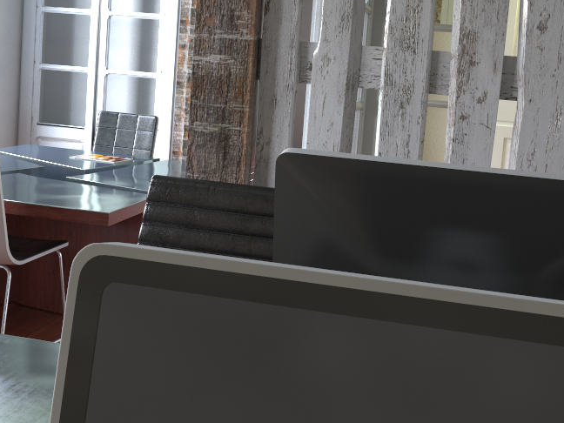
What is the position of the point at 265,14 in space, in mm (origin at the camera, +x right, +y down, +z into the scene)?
(-48, -557, 2141)

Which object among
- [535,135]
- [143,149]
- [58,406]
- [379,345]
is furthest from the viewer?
[143,149]

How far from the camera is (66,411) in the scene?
0.46 meters

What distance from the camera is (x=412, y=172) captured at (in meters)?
0.97

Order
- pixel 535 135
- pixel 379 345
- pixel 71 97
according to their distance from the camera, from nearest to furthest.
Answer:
pixel 379 345 < pixel 535 135 < pixel 71 97

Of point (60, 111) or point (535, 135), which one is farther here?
point (60, 111)

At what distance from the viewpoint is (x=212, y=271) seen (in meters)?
0.44

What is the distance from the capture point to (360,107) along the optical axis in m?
3.37

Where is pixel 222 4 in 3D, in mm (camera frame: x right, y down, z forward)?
(-168, -579, 2125)

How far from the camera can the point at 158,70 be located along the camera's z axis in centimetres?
561

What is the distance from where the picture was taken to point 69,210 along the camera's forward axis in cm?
327

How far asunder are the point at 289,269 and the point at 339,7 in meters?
1.77

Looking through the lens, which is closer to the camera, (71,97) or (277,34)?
(277,34)

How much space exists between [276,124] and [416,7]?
0.51 m

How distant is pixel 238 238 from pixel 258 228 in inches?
2.4

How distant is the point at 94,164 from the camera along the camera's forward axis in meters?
4.50

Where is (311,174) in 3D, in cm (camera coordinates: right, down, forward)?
(4, -5, 101)

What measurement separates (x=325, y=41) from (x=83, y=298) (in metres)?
1.76

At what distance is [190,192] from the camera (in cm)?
193

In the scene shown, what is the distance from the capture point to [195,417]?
0.44 metres

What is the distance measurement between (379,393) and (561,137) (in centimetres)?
176

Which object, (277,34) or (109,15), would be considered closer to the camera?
(277,34)

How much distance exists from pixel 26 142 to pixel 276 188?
5.32 m
